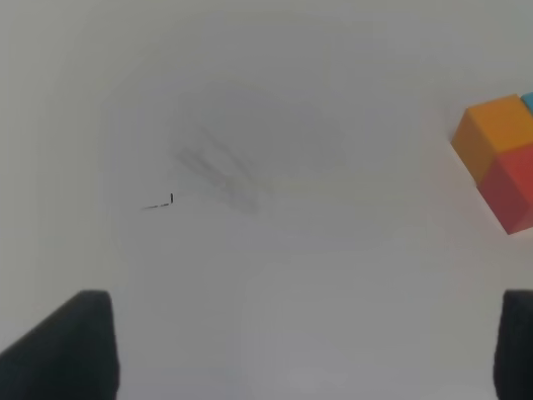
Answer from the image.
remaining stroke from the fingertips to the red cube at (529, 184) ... 22 centimetres
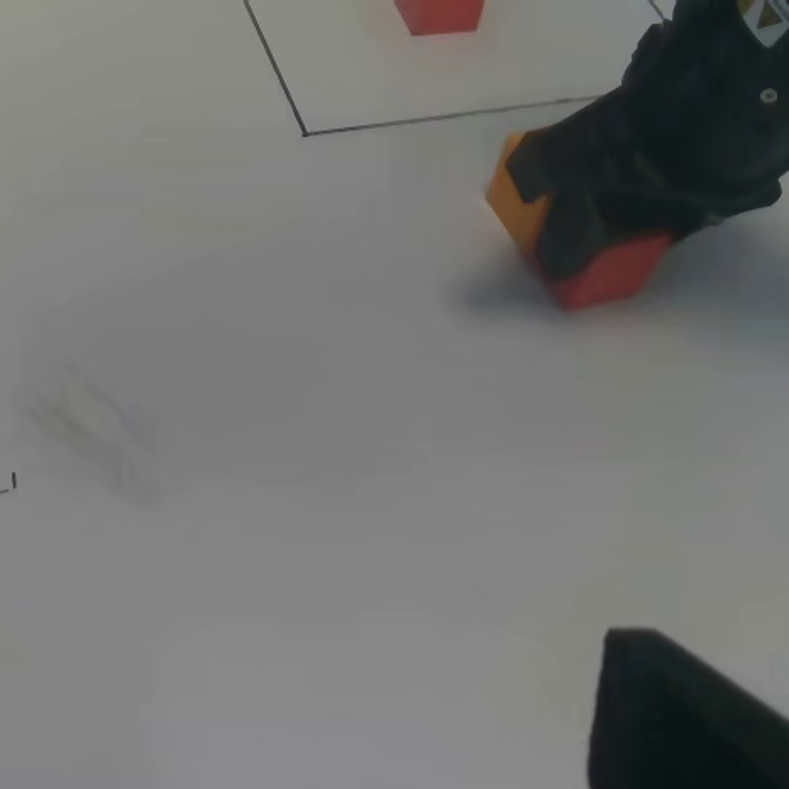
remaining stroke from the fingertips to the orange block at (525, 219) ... 36 centimetres
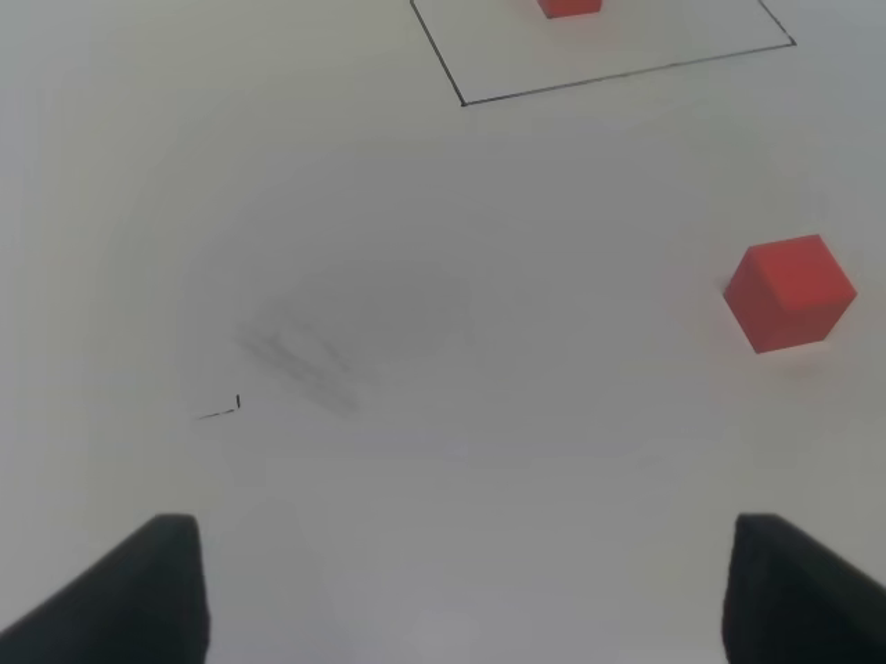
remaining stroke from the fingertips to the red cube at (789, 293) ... 28 centimetres
